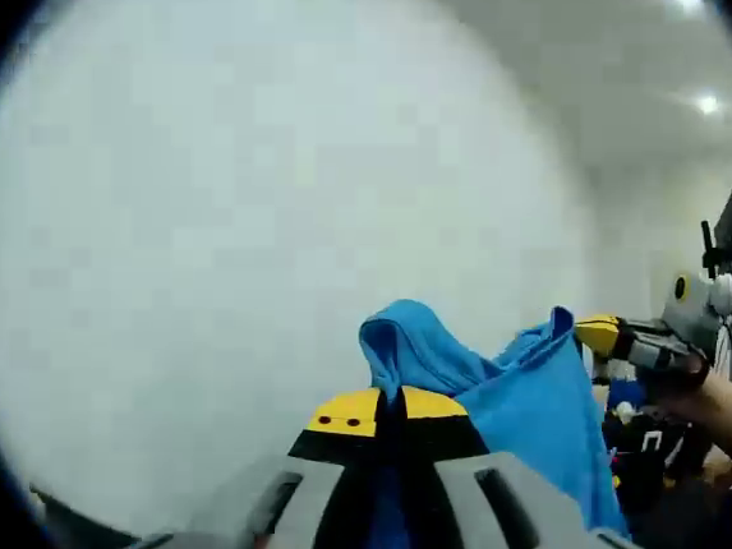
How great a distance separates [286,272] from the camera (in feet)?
1.041

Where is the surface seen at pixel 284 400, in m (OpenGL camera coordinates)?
(-0.102, -0.154, -0.297)

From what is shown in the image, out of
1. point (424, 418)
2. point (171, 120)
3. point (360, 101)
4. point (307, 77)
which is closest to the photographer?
point (424, 418)

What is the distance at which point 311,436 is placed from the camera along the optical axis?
73mm

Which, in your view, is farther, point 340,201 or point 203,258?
point 340,201

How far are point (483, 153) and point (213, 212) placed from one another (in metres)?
0.642

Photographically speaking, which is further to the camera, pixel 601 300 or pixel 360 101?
pixel 601 300

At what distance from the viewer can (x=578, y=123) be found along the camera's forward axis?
1193mm

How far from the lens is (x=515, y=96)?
2.951ft

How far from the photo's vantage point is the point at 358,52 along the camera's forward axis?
40.2cm

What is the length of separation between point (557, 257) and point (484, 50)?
0.978 meters

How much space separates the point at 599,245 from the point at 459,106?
197.5cm

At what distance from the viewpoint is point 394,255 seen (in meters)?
0.411

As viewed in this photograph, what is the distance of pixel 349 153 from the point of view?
0.378 meters

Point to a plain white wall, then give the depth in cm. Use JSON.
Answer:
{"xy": [262, 217], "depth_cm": 30.4}

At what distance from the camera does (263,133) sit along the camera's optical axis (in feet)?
1.000

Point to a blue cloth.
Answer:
(530, 402)

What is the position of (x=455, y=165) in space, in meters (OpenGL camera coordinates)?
(0.192, 0.237, -0.530)

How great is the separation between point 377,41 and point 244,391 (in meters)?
0.691
